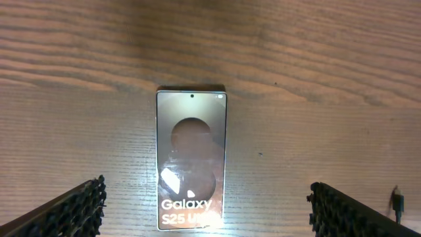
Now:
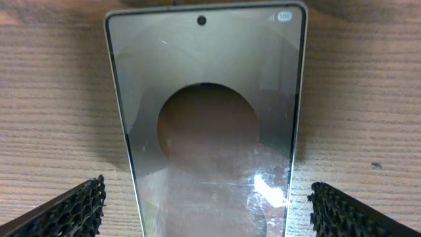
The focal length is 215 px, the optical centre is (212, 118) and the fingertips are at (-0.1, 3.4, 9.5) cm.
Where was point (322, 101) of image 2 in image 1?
[235, 126]
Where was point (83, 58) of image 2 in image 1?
[142, 106]
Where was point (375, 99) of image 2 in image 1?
[255, 126]
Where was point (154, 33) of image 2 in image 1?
[174, 99]
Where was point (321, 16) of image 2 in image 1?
[234, 96]
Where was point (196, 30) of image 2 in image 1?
[190, 99]
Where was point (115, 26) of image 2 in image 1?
[159, 96]
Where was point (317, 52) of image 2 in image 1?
[232, 108]
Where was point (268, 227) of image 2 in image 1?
[216, 182]
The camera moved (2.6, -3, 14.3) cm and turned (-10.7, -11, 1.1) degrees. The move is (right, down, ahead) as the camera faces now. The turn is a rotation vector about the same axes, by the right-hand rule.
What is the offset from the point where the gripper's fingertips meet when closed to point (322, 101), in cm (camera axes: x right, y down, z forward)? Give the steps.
Same point in image 1: (235, 126)
Lens distortion: small
Without the rotation = (235, 126) rotated by (10.7, 11, -1.1) degrees = (279, 84)
Disparity in x = 279 − 322 = -43 px
Pixels from centre = 279 − 212 = 67 px
Depth = (focal length × move right − pixels from centre × move ahead) / disparity = (215 × 2.6 − 67 × 14.3) / (-43) = (559 − 958.1) / (-43) = -399.1 / (-43) = 9.3 cm
Right of the camera = (x − centre x) × depth / focal length = (322 − 212) × 9.3 / 215 = 4.8 cm
Down from the camera = (y − centre y) × depth / focal length = (101 − 118) × 9.3 / 215 = -0.7 cm
Offset = (right, down, depth) − fingertips = (4.8, -0.7, 9.3) − (-0.1, 3.4, 9.5) = (4.9, -4.1, -0.2) cm
Between the fingers? no
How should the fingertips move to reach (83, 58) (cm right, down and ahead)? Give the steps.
Same point in image 1: (142, 106)
Lens distortion: small
Without the rotation = (142, 106) rotated by (10.7, 11, -1.1) degrees = (184, 67)
Disparity in x = 184 − 83 = 101 px
Pixels from centre = 184 − 212 = -28 px
Depth = (focal length × move right − pixels from centre × move ahead) / disparity = (215 × 2.6 − (-28) × 14.3) / 101 = (559 − (-400.4)) / 101 = 959.4 / 101 = 9.5 cm
Right of the camera = (x − centre x) × depth / focal length = (83 − 212) × 9.5 / 215 = -5.7 cm
Down from the camera = (y − centre y) × depth / focal length = (58 − 118) × 9.5 / 215 = -2.7 cm
Offset = (right, down, depth) − fingertips = (-5.7, -2.7, 9.5) − (-0.1, 3.4, 9.5) = (-5.6, -6.1, 0.0) cm
Between the fingers? no
